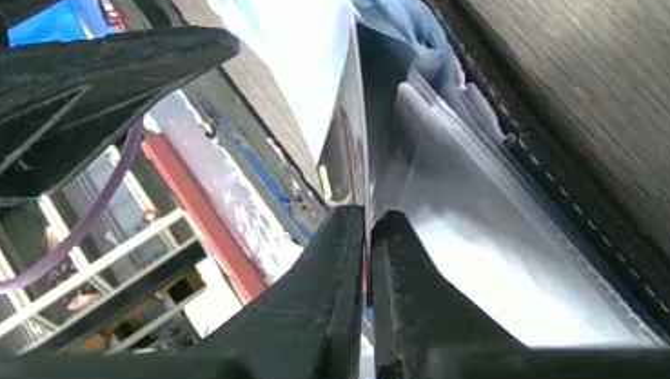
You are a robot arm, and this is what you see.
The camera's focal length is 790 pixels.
Relative to the camera, the surface at (x=137, y=329) sits at a depth of 373.3 cm.
The distance from the camera to the surface at (x=571, y=182) is 11.1 cm.
The surface at (x=436, y=6) lies at roughly 11.7 cm from the camera.
The segment joining the surface at (x=48, y=180) and the surface at (x=344, y=349) has a length of 17.1 cm.
The depth gap between the surface at (x=344, y=349) and the farther surface at (x=48, y=180) is 14.8 cm.
Out of the surface at (x=416, y=193) and the surface at (x=149, y=307), closest to the camera is the surface at (x=416, y=193).
Going straight from the surface at (x=137, y=329) to the surface at (x=436, y=6) covers 378.8 cm.
The direct distance between the surface at (x=149, y=307) and the surface at (x=571, y=182) works out to 374.4 cm.
